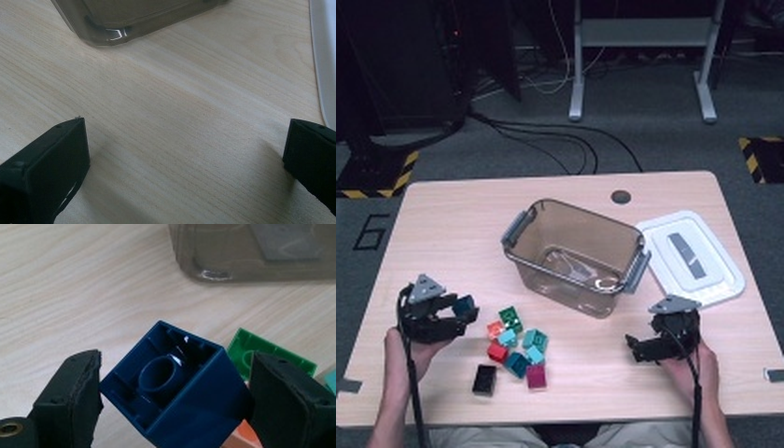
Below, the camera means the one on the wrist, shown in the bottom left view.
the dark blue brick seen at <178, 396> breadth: 43 mm
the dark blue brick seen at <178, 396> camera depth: 85 mm
